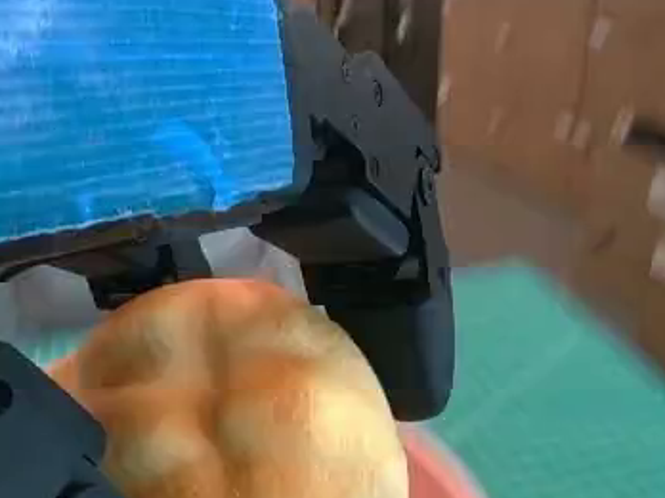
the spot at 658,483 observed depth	310mm.
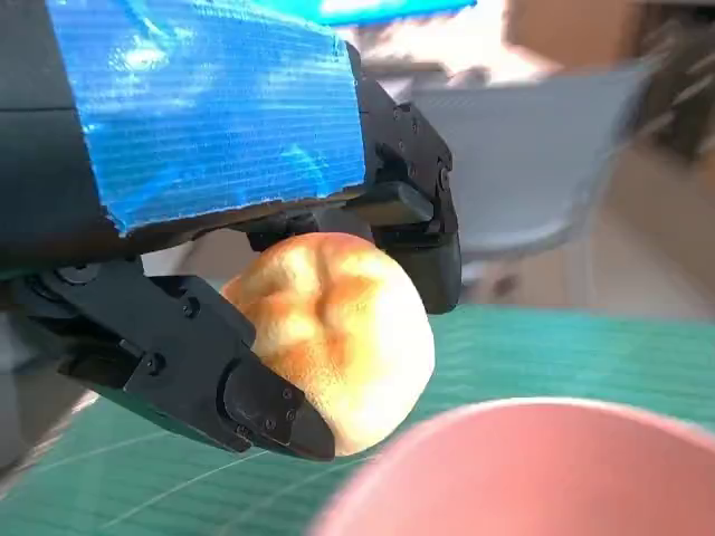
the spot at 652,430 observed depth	174mm.
